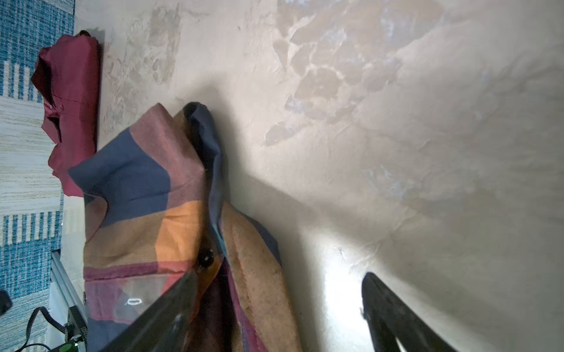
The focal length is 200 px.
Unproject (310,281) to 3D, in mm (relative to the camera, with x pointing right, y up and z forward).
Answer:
(20, -66, 130)

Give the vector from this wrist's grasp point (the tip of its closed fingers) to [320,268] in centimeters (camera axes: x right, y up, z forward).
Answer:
(2.7, -0.6, 3.2)

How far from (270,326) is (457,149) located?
128mm

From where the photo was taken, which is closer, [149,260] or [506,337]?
[506,337]

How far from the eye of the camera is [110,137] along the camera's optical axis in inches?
12.29

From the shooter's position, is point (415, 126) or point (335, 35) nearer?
point (415, 126)

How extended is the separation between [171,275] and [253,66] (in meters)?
0.154

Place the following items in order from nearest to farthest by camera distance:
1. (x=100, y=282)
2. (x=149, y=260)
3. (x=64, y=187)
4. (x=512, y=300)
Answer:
(x=512, y=300) < (x=149, y=260) < (x=100, y=282) < (x=64, y=187)

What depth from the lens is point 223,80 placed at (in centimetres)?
17.4

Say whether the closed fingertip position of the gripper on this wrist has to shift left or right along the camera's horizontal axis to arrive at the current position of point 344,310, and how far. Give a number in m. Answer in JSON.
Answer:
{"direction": "right", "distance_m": 0.040}

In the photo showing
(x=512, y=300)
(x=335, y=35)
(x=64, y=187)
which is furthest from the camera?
(x=64, y=187)

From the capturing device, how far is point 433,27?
0.096 m

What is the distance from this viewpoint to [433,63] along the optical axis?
96 mm

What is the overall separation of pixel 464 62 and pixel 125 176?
23.4 cm

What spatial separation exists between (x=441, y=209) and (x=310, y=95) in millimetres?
93

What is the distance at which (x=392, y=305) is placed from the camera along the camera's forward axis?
0.072 meters

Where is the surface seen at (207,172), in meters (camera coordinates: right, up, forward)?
(-0.055, 0.001, 0.151)

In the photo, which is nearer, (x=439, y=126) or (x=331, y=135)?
(x=439, y=126)

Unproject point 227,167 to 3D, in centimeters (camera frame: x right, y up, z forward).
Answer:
(-4.4, 0.5, 17.2)

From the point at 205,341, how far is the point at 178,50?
0.251 m

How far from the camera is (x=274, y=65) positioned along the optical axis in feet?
0.477

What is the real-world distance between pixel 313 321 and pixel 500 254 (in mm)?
102

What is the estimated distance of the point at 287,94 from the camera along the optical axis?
0.458 ft

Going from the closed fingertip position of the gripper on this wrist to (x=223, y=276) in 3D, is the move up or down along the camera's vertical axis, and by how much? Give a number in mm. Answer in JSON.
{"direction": "down", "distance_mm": 23}

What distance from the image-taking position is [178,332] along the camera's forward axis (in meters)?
0.081

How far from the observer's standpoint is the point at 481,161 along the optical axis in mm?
87

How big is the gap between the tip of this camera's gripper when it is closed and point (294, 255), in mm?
44
